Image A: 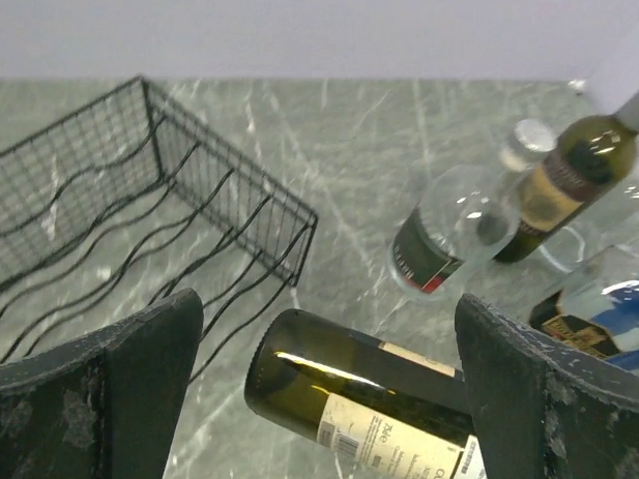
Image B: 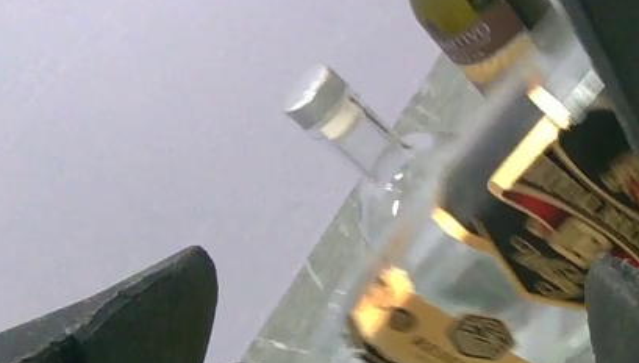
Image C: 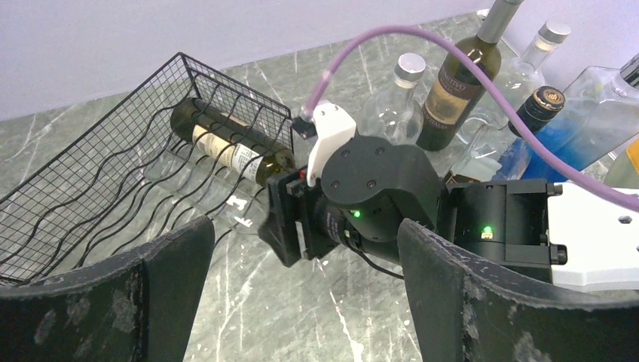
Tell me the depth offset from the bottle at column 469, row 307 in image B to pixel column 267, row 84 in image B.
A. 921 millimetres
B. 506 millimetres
B. 506 millimetres
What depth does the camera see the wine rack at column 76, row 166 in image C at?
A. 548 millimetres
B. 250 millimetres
A. 548 millimetres
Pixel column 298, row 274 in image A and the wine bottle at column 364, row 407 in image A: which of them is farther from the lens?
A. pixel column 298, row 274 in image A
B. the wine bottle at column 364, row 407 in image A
A. pixel column 298, row 274 in image A
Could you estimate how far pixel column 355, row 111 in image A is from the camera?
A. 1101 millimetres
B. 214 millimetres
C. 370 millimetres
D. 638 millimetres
D. 638 millimetres
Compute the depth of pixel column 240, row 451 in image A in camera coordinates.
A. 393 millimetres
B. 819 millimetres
A. 393 millimetres
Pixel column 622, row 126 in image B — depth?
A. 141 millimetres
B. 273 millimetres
A. 141 millimetres
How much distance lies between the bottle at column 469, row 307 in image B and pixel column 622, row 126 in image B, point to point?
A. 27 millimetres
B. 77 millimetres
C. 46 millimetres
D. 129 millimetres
B. 77 millimetres
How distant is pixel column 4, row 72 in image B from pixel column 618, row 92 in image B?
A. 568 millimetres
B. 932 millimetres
A. 568 millimetres
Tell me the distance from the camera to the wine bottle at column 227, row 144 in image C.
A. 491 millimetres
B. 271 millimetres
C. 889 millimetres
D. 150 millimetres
A. 491 millimetres
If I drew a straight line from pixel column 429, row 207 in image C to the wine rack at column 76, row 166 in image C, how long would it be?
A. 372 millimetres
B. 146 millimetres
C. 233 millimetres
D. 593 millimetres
D. 593 millimetres
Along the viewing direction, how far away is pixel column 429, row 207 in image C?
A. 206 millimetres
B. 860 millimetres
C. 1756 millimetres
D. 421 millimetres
A. 206 millimetres
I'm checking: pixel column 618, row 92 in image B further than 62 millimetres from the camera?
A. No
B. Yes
B. Yes
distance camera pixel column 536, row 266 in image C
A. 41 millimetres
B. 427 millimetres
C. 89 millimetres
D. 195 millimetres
D. 195 millimetres
